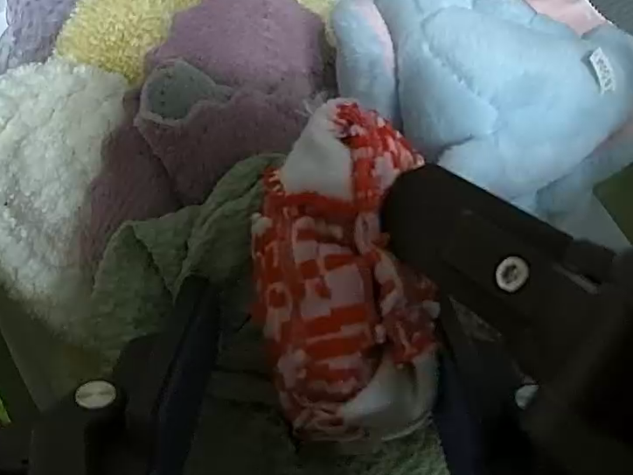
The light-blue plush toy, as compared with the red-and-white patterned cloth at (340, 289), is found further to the right in the image.
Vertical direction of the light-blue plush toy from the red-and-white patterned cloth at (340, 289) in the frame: up
